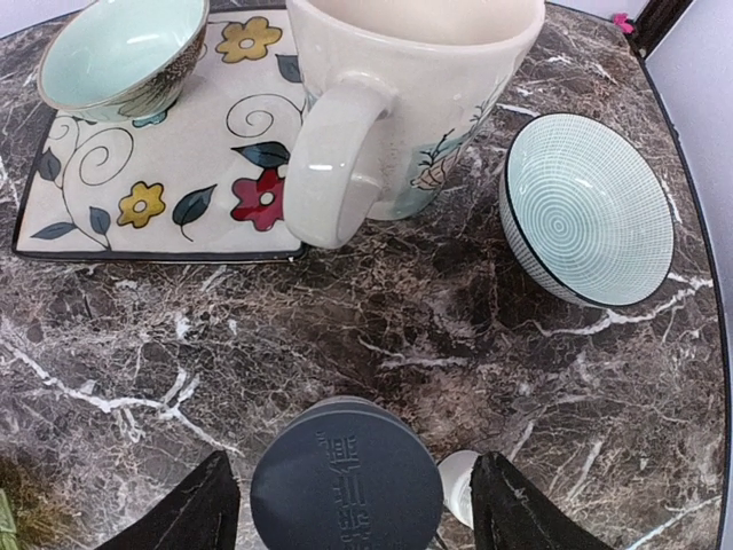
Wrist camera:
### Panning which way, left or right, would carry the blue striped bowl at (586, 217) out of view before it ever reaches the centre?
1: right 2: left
2

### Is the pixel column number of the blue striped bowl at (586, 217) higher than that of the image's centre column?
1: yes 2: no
1

